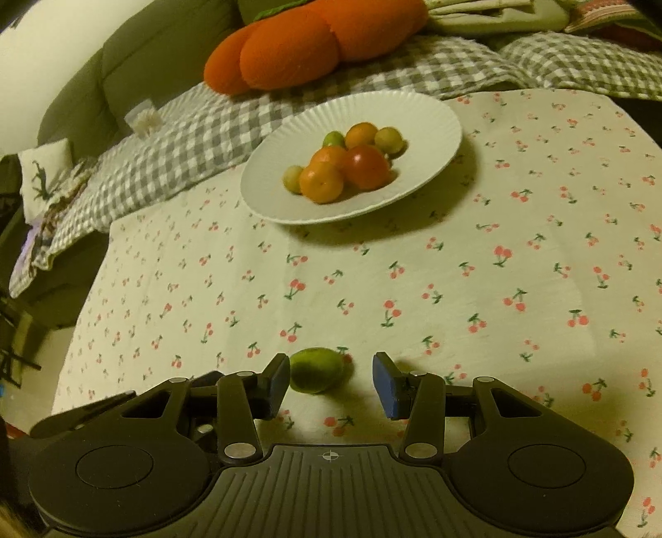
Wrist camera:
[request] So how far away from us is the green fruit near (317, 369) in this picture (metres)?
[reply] 0.168 metres
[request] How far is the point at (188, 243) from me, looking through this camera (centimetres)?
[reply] 33.1 centimetres
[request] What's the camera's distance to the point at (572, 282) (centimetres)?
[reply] 15.6 centimetres
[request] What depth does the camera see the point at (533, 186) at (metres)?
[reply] 0.207 metres
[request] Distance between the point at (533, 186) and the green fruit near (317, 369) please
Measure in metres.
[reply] 0.221 metres
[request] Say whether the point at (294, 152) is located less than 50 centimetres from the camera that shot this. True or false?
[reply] true
